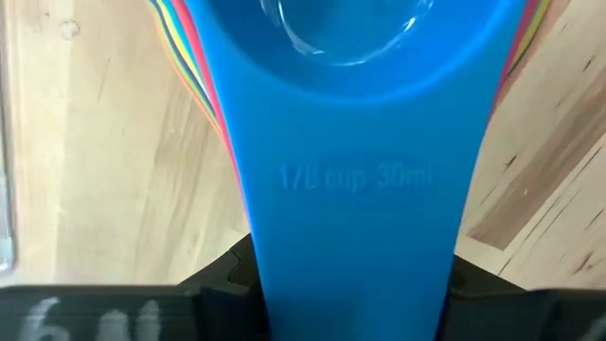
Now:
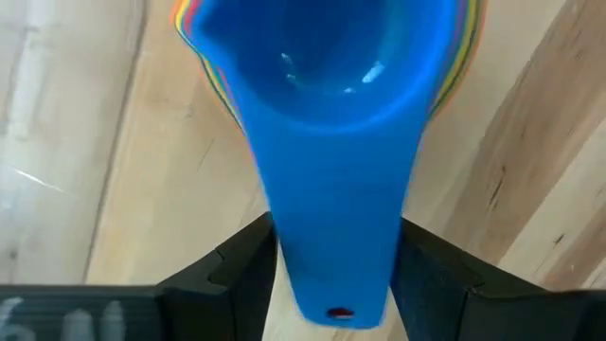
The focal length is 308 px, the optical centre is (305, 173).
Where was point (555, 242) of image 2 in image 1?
[506, 165]
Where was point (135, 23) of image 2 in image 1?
out of view
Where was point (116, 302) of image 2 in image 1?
on the gripper
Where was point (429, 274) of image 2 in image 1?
on the gripper
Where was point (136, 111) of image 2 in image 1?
[17, 29]
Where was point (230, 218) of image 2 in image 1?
[144, 150]
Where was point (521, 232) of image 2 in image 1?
hidden
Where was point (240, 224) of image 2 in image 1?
[156, 156]
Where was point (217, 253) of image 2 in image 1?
on the gripper
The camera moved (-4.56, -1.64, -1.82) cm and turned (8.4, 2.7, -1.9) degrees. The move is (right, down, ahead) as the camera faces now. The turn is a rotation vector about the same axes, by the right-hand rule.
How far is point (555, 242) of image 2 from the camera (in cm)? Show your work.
Same point in image 1: (506, 165)
Lens distortion: small
Corrected for the turn = (506, 165) rotated by (-8.4, -2.7, 1.9) degrees = (487, 216)
Shift in x = 487 - 555 = -68 px
Pixels from centre = 487 - 305 = 182 px
Depth = (focal length * move right - pixels from centre * move ahead) / shift = (308 * (-4.56) - 182 * (-1.82)) / (-68) = (-1404.48 - (-331.24)) / (-68) = -1073.24 / (-68) = 15.8 cm
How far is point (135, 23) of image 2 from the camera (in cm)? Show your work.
Same point in image 1: out of view, so can't triangulate
Estimated depth ≈ 14.3 cm
